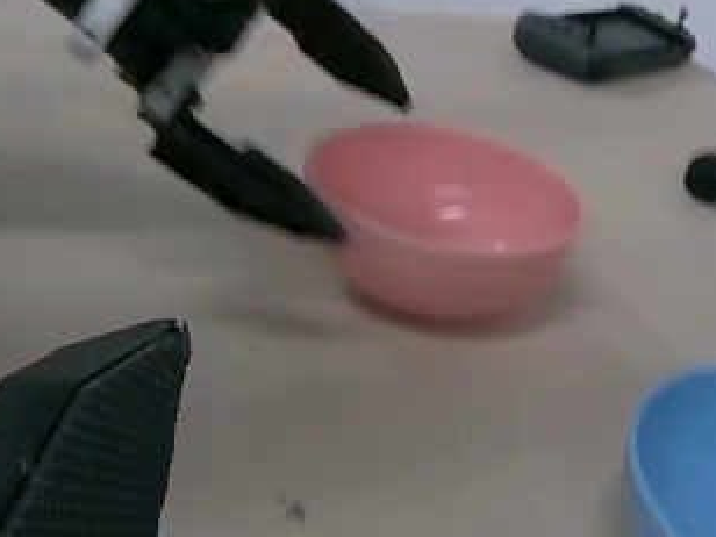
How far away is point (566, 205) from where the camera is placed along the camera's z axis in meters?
0.418

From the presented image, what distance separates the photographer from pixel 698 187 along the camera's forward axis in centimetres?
57.3

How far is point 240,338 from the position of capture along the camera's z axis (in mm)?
379

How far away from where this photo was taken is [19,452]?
70 millimetres

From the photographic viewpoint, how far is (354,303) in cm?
41.3

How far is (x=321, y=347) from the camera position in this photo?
383 mm

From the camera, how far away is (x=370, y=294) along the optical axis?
39.4 centimetres

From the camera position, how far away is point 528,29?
0.771 metres

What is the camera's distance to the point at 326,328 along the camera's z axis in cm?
39.3

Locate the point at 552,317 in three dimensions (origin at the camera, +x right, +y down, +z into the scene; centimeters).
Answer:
(9.3, 2.3, 43.4)
